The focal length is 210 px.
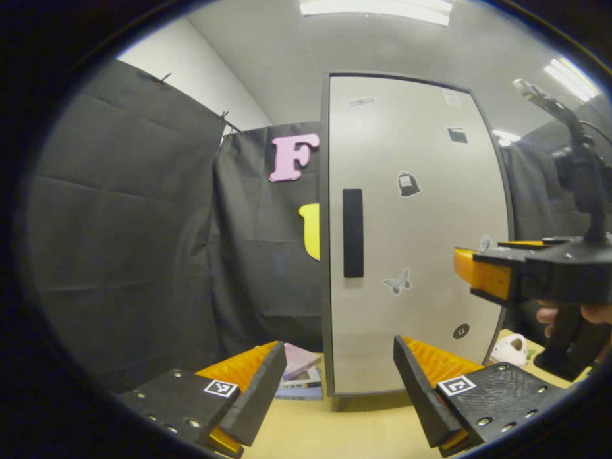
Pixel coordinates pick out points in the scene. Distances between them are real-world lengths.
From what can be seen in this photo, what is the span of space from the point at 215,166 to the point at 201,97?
2.847 feet

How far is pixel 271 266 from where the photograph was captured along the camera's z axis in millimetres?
922

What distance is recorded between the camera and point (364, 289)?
12.31 inches

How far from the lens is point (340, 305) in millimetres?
320

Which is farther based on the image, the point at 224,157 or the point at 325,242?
the point at 224,157

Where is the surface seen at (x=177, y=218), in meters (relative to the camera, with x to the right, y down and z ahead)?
(-0.585, -0.055, 0.826)

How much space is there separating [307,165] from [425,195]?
2.664ft

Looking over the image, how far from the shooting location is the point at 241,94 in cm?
173.5

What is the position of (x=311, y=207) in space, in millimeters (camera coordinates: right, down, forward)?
(23, -114, 966)

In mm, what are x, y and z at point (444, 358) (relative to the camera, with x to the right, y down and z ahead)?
(79, 88, 82)

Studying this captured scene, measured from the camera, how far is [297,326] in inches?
33.34

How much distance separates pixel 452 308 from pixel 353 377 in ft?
0.809

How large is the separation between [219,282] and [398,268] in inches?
34.60

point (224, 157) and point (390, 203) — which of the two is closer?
point (390, 203)

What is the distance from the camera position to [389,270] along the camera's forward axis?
1.006 feet

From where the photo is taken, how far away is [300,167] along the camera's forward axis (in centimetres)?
103.8

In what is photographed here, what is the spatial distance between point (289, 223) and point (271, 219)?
0.295ft

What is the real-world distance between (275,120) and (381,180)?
2.824m

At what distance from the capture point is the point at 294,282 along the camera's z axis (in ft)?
2.917

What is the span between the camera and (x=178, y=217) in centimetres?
83.2

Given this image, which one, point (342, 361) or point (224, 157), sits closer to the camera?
point (342, 361)
